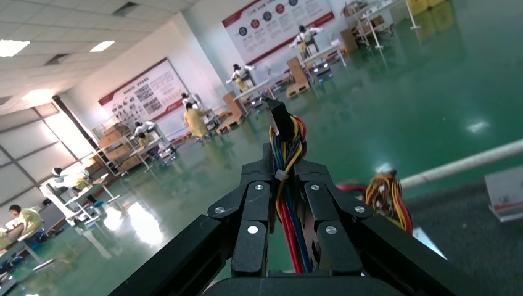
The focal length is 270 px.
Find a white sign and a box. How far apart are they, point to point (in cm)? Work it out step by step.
White sign: pixel (262, 26), depth ≈ 741.0 cm
Box: pixel (122, 150), depth ≈ 792.1 cm
Offset across the image ≈ 539.1 cm
Depth offset = 792.1 - 741.0 = 51.1 cm
Total distance = sqrt(offset across the image^2 + depth offset^2) = sqrt(539.1^2 + 51.1^2) = 541.5 cm
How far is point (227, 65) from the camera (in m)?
7.661
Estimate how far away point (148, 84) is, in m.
7.929
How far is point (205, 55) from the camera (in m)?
7.562
